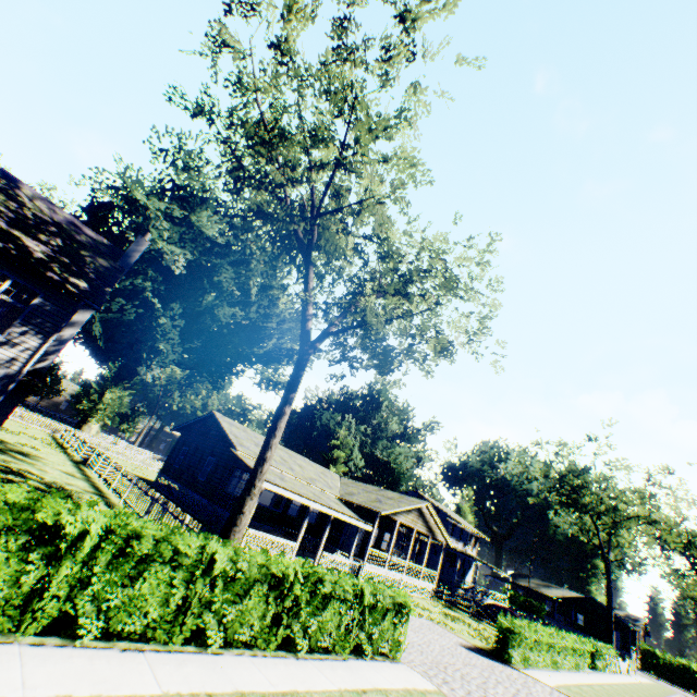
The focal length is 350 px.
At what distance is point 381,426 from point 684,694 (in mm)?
47514

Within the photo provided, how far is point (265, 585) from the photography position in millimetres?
7715

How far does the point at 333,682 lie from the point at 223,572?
3.50 m

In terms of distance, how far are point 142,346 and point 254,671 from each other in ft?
138

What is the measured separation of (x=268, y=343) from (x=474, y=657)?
151ft

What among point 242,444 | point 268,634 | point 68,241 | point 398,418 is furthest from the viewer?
point 398,418

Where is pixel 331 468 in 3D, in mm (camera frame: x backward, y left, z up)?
(-52719, 2554, -18204)

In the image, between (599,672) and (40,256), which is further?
(599,672)

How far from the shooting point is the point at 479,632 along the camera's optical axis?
22406mm

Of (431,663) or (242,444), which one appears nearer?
(431,663)

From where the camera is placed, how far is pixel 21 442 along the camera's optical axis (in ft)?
74.8

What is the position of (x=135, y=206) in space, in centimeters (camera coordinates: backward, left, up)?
(-3462, 2115, 1412)

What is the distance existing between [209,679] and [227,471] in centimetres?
1788

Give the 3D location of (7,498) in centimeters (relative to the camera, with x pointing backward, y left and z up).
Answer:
(-489, 479, -210)

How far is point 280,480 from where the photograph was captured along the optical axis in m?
21.2

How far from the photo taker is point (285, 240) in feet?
56.8

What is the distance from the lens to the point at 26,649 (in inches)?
190

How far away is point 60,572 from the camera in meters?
5.27

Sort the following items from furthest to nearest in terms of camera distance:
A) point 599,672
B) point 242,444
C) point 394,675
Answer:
point 599,672 → point 242,444 → point 394,675

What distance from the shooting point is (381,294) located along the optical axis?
60.1 ft

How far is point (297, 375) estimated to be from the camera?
13805mm

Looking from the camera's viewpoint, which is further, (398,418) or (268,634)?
(398,418)

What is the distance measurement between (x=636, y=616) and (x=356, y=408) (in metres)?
59.6
